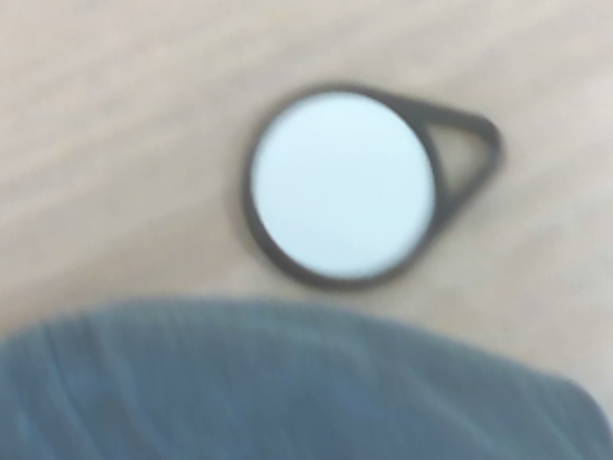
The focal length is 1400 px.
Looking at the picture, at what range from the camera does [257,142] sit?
23.9 cm

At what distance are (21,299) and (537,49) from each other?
0.321 ft

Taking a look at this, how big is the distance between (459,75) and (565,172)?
0.082 ft

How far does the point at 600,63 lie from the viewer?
240mm

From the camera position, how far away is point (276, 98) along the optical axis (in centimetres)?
24.1

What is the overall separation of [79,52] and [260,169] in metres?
0.037

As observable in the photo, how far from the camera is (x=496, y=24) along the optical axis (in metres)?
0.240

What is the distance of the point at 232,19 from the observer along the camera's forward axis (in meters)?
0.242

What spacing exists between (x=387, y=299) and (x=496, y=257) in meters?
0.020

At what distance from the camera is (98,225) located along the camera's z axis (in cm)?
24.1

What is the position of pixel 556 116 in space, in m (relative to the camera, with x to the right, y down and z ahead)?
(0.043, -0.020, 0.240)

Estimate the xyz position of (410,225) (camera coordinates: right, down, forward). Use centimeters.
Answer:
(1.8, -0.1, 23.9)

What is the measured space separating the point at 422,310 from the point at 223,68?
0.054 meters

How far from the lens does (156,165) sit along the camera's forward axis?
24.1cm

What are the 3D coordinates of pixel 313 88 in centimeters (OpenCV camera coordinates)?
(0.1, -2.4, 24.0)

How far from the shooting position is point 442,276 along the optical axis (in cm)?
24.0

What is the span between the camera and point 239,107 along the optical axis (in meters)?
0.241

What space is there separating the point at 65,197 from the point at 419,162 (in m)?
0.061
